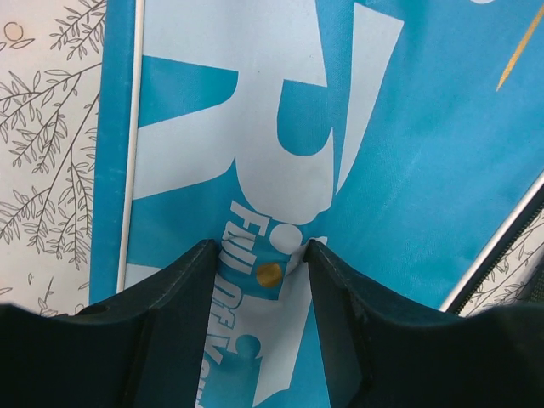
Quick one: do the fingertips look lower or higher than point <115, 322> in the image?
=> Higher.
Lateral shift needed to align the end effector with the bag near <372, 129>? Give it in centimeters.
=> Right 4.6 cm.
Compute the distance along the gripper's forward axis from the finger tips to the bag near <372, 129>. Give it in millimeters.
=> About 32 mm.
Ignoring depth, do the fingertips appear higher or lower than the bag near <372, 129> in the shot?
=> Lower.
